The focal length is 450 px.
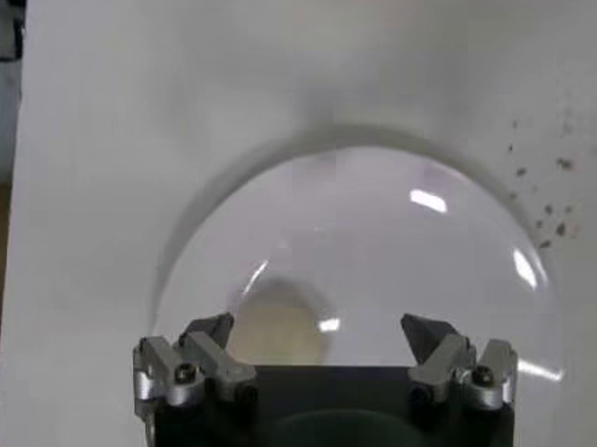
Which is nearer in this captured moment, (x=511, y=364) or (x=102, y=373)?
(x=511, y=364)

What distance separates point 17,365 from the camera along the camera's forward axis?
13.47 inches

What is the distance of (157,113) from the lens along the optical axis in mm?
355

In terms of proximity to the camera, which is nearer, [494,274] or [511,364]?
[511,364]

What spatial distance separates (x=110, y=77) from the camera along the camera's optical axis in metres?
0.352

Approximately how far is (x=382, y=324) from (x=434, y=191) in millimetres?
114

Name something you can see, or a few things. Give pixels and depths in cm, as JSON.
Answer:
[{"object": "plate", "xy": [430, 279], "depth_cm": 36.5}]

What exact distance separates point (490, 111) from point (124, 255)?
324mm

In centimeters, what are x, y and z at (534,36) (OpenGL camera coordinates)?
(20.3, 16.1, -38.2)

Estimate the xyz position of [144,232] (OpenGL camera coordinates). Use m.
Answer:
(-0.121, -0.007, -0.353)

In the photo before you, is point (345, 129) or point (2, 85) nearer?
point (345, 129)

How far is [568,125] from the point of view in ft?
1.263

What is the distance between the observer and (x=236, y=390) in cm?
15.0

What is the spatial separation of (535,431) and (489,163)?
221 mm

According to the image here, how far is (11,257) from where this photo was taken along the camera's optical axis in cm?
34.4

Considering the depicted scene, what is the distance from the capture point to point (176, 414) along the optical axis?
0.465 feet

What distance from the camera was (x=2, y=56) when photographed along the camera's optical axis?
0.804 meters

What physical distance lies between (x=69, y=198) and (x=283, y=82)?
0.630 ft
